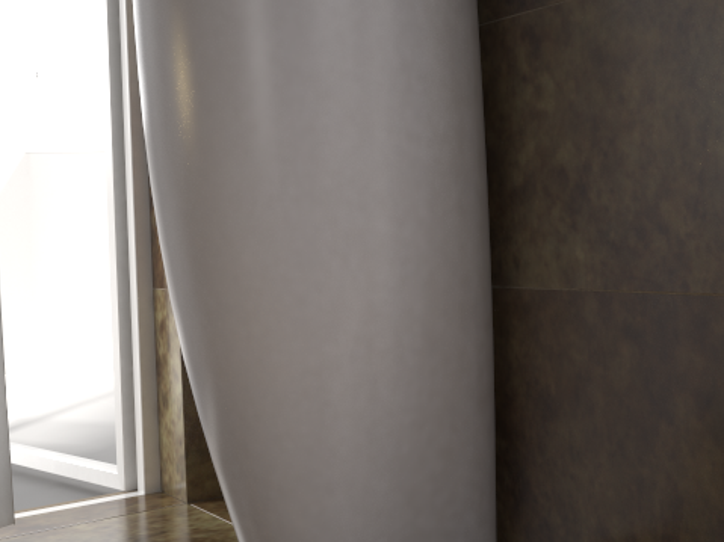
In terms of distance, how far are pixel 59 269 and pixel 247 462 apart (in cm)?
120

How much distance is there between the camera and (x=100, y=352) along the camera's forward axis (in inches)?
102

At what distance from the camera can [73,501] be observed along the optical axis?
8.06 ft

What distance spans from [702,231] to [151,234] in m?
1.28

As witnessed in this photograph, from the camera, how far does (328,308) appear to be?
61.5 inches

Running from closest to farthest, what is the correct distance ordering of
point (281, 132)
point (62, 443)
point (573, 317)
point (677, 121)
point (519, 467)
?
point (677, 121) < point (281, 132) < point (573, 317) < point (519, 467) < point (62, 443)

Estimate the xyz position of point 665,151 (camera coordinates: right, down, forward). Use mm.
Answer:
(339, -131, 1438)

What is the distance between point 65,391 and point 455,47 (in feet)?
4.62

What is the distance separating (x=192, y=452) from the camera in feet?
7.71

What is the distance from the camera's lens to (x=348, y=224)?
5.08ft

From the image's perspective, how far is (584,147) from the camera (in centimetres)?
157

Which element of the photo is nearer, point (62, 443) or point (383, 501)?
point (383, 501)

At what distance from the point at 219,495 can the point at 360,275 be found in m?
0.92

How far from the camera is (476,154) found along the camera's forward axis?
1658 millimetres

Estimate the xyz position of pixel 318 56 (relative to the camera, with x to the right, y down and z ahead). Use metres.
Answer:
(-0.05, -0.25, 1.52)

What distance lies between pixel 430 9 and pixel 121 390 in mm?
1179

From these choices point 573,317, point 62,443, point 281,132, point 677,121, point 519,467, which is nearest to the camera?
point 677,121

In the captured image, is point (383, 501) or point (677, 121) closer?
point (677, 121)

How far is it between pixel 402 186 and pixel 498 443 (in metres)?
0.44

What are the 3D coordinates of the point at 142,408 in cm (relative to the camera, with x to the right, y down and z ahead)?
(-39, 23, 245)

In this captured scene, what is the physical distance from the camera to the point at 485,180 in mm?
1702

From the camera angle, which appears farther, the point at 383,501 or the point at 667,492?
the point at 383,501

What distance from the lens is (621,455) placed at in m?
1.57
